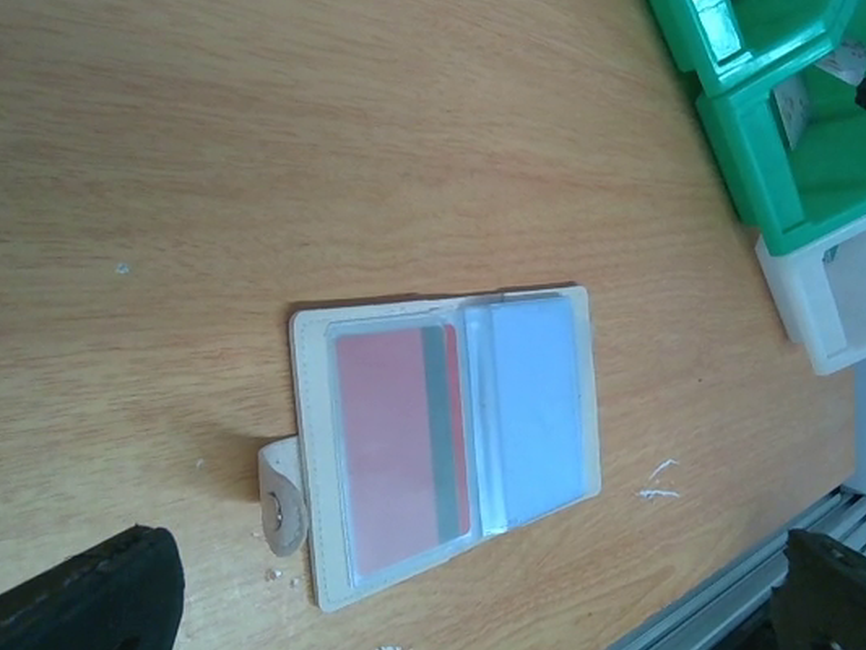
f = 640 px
With 300 mm more along my pointing direction, would I still be short of the card holder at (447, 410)? Return a boolean.
=> false
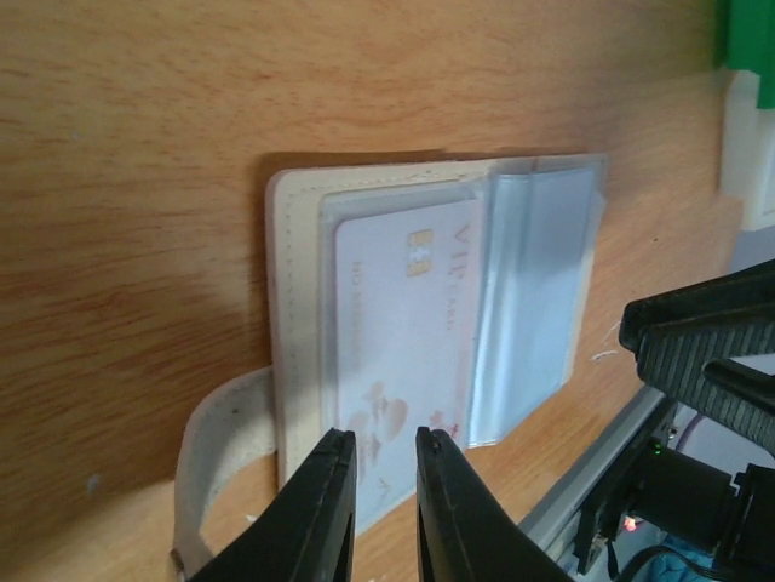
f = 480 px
With 30 mm more along my pointing direction, would I still be short of the card holder at (453, 336)? Return a boolean.
=> true
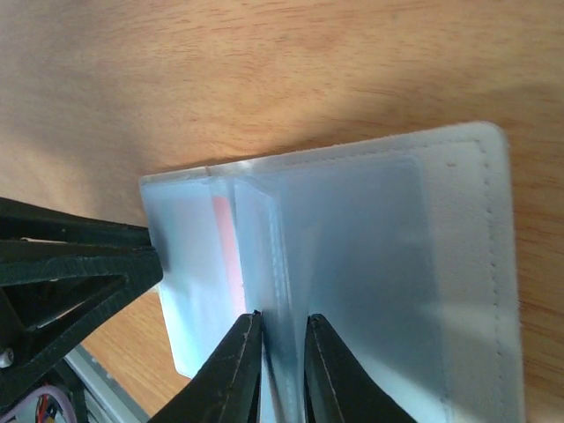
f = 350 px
With 21 mm more along my pointing direction, would I still be short of the card holder at (382, 235)? Return a boolean.
=> false
